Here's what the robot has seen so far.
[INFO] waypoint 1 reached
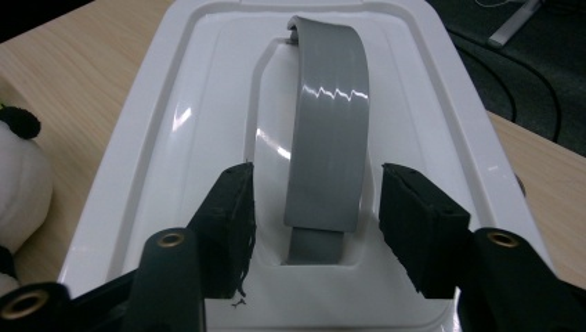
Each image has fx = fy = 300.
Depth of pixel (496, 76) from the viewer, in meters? 1.25m
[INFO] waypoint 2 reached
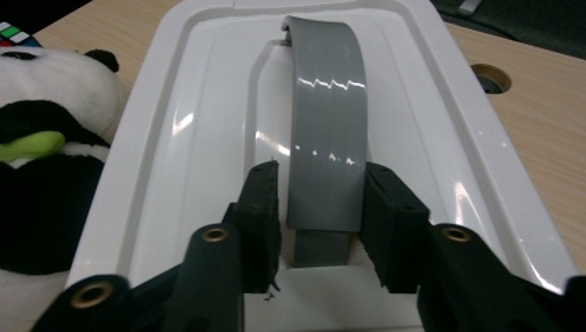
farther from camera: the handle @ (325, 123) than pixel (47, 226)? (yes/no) No
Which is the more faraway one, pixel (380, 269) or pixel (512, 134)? Pixel (512, 134)
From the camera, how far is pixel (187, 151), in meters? 0.17m
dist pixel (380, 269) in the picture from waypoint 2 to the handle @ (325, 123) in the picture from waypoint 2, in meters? 0.05m
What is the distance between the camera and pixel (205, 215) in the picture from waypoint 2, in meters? 0.14m
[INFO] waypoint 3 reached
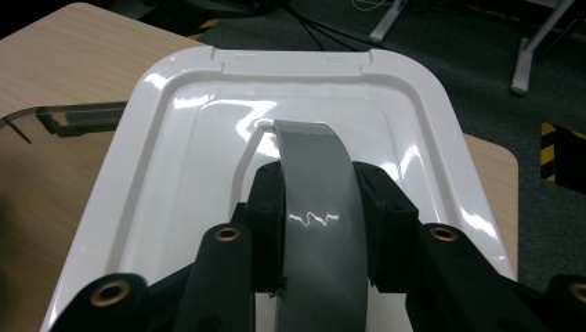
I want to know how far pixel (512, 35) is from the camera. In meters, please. 1.76m
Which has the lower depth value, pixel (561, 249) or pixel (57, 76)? Pixel (57, 76)
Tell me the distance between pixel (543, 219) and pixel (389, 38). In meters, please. 1.14m
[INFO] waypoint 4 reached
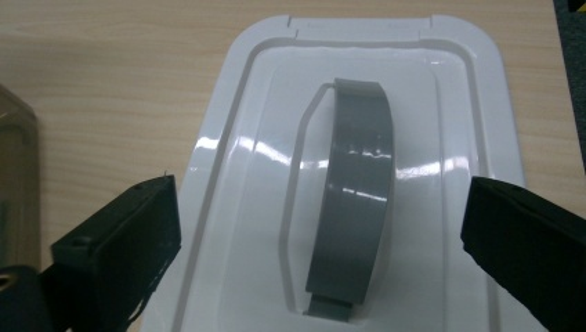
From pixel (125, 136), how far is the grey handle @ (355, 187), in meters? 0.16m
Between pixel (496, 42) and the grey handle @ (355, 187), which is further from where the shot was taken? Pixel (496, 42)
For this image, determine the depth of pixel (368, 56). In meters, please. 0.20m
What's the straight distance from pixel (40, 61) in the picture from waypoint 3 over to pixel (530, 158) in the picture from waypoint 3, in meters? 1.58m
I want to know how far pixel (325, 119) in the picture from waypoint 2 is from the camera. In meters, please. 0.10m
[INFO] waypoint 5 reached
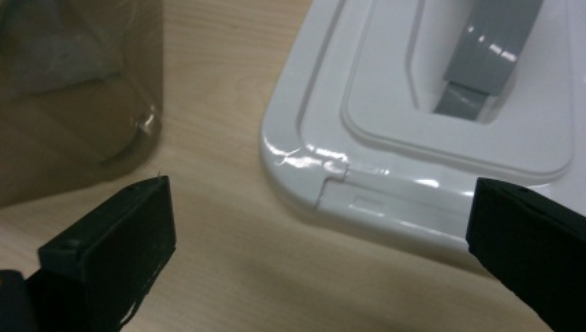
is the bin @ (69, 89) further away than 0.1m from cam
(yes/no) Yes
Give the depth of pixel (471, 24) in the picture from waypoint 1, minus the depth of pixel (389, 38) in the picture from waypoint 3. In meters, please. -0.22m
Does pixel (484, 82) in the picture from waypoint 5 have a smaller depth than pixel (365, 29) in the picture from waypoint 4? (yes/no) Yes
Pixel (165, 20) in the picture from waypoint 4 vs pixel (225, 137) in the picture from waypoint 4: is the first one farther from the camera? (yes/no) Yes
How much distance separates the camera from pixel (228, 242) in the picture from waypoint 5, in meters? 0.13m
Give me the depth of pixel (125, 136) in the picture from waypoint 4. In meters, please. 0.20m
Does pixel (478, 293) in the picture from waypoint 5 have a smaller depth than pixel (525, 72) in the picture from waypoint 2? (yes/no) Yes
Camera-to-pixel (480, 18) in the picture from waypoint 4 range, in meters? 0.20m
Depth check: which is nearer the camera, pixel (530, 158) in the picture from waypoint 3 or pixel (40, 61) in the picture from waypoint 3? Pixel (40, 61) in the picture from waypoint 3
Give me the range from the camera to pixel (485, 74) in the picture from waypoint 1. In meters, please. 1.26m
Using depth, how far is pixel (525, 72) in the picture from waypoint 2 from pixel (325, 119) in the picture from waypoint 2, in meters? 0.36m
